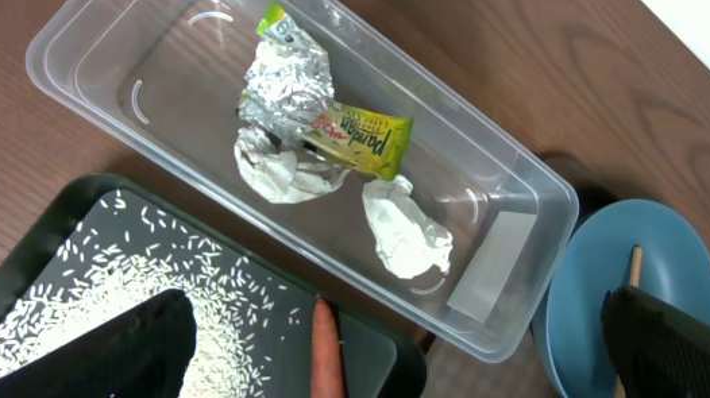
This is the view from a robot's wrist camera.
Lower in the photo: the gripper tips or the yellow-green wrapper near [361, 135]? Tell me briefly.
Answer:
In the photo, the gripper tips appear lower than the yellow-green wrapper near [361, 135].
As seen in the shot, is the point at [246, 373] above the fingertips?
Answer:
No.
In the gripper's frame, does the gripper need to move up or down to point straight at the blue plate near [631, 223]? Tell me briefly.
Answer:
Shift down.
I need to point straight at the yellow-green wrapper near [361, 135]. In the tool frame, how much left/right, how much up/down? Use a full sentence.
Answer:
It's 2.5 centimeters to the left and 5.6 centimeters down in the gripper's frame.
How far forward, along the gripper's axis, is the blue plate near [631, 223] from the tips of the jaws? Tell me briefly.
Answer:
Approximately 27.5 centimeters.
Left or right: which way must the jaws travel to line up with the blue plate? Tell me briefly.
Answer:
Right, as far as I can tell.
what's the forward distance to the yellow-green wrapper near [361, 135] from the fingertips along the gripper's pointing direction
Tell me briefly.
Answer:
22.5 centimeters or so.
